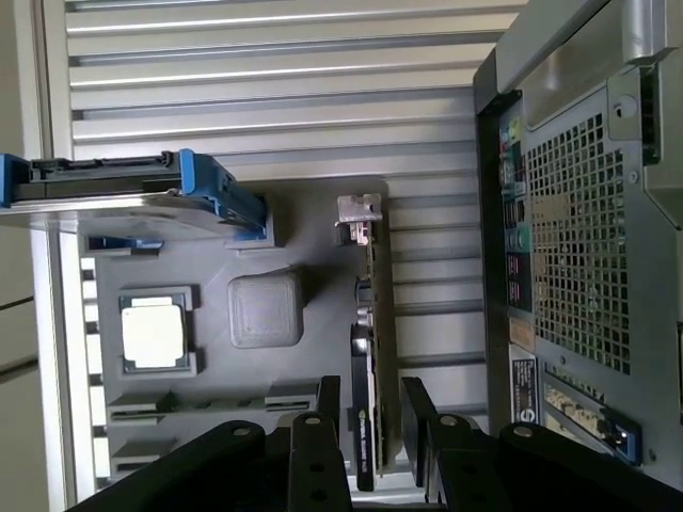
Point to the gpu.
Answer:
(376, 288)

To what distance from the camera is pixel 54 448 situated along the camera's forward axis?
317 mm

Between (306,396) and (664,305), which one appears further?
(306,396)

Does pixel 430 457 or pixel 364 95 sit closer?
pixel 430 457

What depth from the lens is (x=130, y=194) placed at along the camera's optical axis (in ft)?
0.517

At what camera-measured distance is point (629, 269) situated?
0.165 meters

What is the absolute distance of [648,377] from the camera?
15.8 cm

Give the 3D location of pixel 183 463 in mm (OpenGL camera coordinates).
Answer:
(-35, -44, -91)

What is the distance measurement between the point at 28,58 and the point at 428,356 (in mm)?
372

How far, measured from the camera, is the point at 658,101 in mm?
155

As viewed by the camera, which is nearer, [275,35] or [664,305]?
[664,305]

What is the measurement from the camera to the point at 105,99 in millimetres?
312

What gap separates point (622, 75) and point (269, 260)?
228 mm

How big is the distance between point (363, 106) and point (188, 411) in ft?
0.830

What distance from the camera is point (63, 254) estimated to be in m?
0.312

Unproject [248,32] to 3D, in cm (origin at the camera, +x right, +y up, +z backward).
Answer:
(-7.0, 16.9, -31.0)

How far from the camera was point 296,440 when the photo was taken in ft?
0.332

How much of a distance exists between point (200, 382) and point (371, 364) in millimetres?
146
